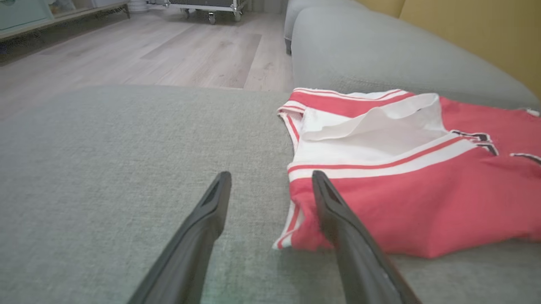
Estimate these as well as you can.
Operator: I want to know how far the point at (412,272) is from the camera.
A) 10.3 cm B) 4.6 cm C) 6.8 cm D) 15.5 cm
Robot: A) 10.3 cm
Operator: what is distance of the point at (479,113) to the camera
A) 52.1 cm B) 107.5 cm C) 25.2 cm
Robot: C) 25.2 cm
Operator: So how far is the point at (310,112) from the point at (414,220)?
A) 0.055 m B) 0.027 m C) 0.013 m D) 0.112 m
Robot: D) 0.112 m
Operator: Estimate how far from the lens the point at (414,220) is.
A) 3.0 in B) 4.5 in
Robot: B) 4.5 in
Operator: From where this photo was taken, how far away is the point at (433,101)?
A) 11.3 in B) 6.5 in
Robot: B) 6.5 in
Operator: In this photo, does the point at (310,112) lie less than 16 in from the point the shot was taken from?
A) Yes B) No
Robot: A) Yes
